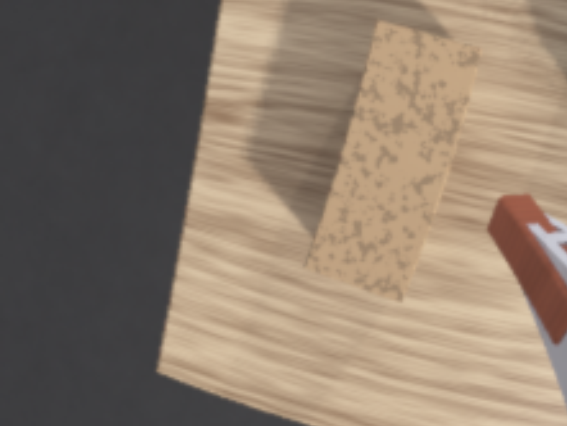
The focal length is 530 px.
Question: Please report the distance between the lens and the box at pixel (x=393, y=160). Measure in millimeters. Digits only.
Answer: 181

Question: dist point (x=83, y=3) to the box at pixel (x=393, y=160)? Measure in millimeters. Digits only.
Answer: 967

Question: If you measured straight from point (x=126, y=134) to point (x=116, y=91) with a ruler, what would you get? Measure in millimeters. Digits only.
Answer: 87

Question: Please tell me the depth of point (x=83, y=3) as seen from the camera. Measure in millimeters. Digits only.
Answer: 950

